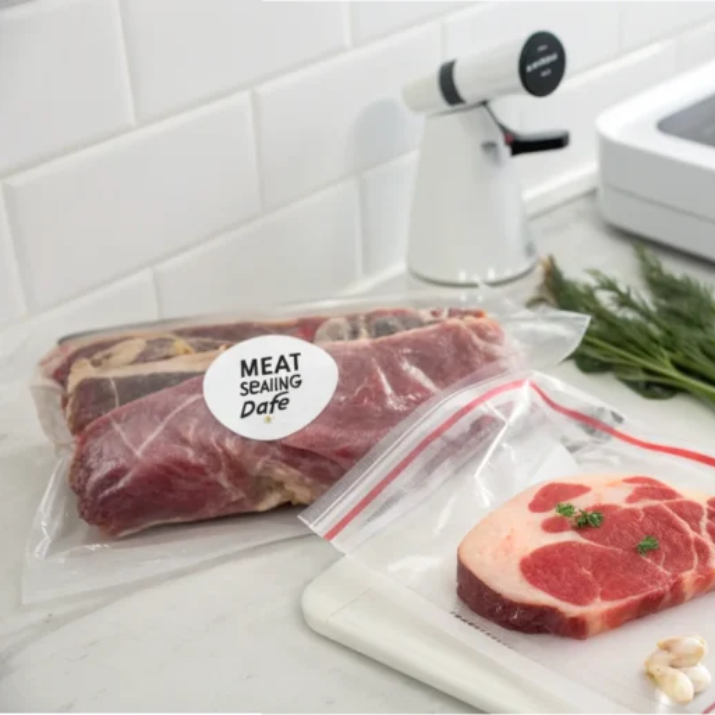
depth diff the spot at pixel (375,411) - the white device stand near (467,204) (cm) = -17.2
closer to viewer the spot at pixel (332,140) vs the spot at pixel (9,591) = spot at pixel (9,591)
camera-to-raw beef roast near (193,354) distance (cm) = 113.7
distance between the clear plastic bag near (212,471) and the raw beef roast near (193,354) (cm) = 7.9
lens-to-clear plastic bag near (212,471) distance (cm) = 109.4
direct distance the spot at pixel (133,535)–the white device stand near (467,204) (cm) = 33.3
